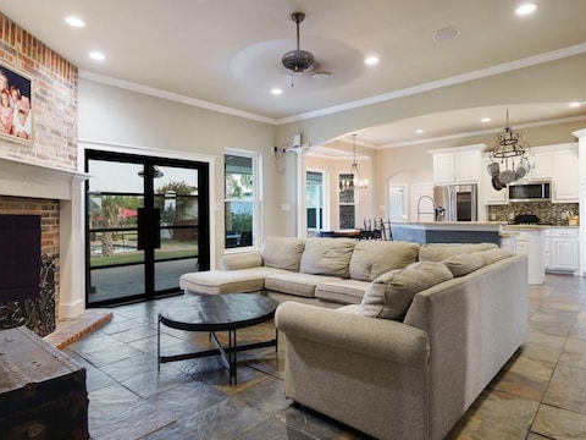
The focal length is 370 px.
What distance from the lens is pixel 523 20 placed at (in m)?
3.30

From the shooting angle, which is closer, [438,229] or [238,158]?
[438,229]

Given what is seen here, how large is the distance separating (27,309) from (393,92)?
498 centimetres

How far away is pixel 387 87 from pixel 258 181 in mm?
2808

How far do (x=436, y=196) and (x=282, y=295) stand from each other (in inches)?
223

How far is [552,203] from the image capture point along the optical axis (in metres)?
7.20

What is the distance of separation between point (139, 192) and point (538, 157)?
23.5ft

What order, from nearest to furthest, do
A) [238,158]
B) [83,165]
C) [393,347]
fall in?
1. [393,347]
2. [83,165]
3. [238,158]

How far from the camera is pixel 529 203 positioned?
7.47 meters

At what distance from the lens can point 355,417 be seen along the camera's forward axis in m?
1.92

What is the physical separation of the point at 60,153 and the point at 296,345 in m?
3.66

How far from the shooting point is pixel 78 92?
15.0 ft

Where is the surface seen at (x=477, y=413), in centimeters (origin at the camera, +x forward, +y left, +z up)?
(212, -107, -112)

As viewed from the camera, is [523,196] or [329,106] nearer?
[329,106]

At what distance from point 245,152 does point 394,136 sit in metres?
3.79

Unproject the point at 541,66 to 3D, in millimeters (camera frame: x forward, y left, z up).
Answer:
(4118, -2817, 1735)

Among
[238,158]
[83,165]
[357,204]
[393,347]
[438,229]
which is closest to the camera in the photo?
[393,347]

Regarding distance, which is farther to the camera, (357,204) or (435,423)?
(357,204)

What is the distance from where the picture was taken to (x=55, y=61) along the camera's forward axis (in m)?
4.10

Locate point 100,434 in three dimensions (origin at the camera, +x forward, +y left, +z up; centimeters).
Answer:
(203, 103, -115)

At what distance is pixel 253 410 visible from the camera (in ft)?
7.35

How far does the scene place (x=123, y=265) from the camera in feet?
16.8

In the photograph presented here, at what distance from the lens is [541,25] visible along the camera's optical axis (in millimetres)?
3388
